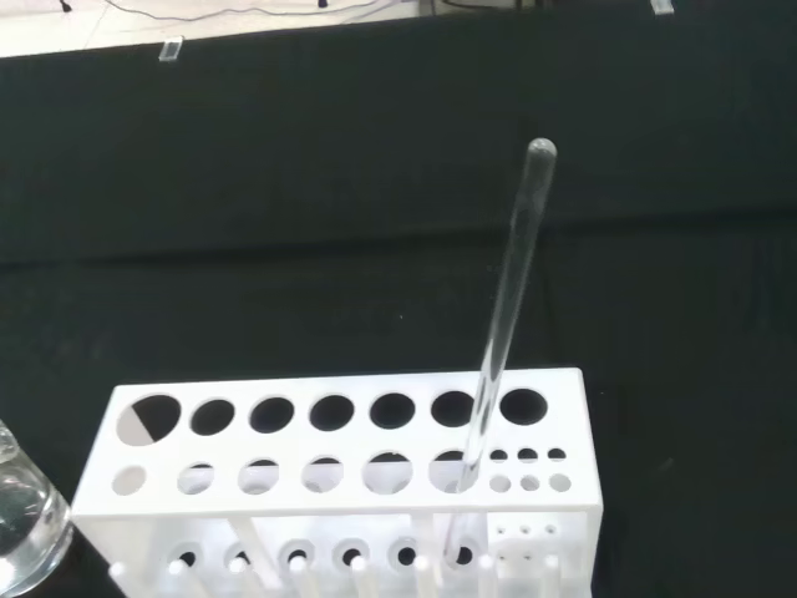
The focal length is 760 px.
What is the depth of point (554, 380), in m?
0.354
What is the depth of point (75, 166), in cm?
67.2
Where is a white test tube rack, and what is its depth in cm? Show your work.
Pixel: (303, 486)
Opposite edges: (80, 483), (598, 483)
Apparent span = 598 − 80 = 518 px
True span ≈ 22.6 cm
Distance = focal length × true span / apparent span = 760 × 22.6 / 518 = 33.2 cm
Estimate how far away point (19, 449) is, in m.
0.361
